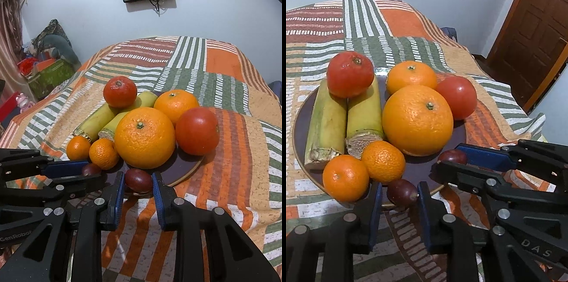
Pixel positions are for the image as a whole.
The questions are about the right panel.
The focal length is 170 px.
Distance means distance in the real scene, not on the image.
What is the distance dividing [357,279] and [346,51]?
0.193m

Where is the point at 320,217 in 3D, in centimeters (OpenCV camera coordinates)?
(-8.6, 6.4, 10.5)

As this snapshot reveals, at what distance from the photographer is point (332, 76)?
11.6cm

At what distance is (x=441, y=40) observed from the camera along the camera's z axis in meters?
0.405

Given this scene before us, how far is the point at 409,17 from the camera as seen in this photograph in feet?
1.240

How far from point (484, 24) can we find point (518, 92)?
2.866 ft

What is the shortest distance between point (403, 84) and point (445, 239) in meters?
0.155

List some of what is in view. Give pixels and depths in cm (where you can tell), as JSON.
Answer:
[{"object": "dark plate", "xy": [421, 172], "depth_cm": 15.2}, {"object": "brown door", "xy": [542, 33]}]

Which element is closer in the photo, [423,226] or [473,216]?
[423,226]

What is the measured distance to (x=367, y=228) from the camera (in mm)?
69

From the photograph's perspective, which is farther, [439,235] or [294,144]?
[294,144]

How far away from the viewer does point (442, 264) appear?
10.8 centimetres

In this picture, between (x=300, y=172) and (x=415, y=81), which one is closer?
(x=300, y=172)

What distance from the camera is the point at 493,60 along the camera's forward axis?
71.52 inches

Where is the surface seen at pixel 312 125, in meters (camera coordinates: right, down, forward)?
(-0.095, -0.014, 0.115)

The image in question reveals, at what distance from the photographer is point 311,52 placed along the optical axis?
0.208m

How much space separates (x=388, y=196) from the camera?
0.115m

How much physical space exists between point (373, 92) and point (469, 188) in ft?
0.435
